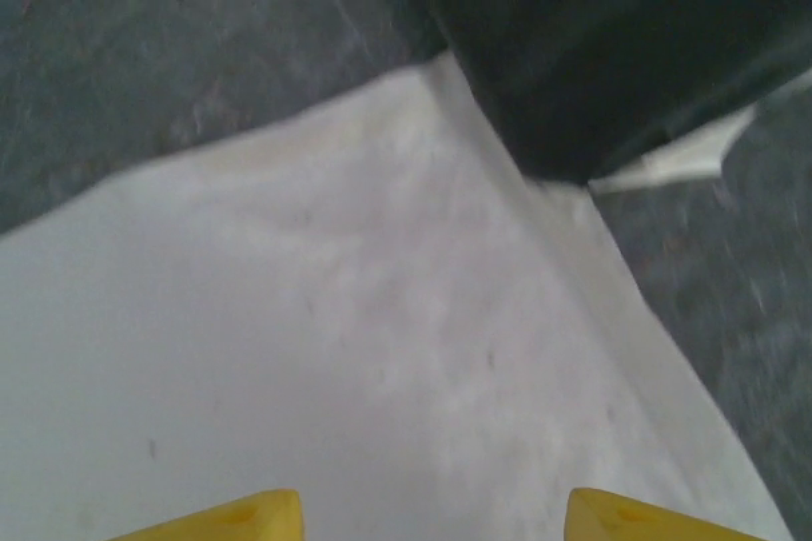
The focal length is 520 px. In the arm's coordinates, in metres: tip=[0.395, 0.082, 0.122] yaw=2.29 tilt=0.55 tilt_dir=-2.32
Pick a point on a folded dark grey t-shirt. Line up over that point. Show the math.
Folded dark grey t-shirt: pixel (628, 68)
Where the gripper would land: (452, 434)
Gap right in the image ≈ 0.057 m
Gap up in the image ≈ 0.118 m
Image right, in the arm's axes = (cos(yaw), sin(yaw)) = (cos(2.29), sin(2.29)) = (-0.659, 0.752)
Image up, in the arm's axes = (-sin(yaw), cos(yaw)) = (-0.752, -0.659)
Move = gap right × image right + gap up × image up = 0.057 × (-0.659, 0.752) + 0.118 × (-0.752, -0.659) = (-0.126, -0.035) m
Target = tip + move = (0.395, 0.082) + (-0.126, -0.035) = (0.269, 0.047) m
Length of the move = √((-0.126)² + (-0.035)²) = 0.131 m
Lined up before moving (within 0.02 m)? 0.131 ≥ 0.02, so no
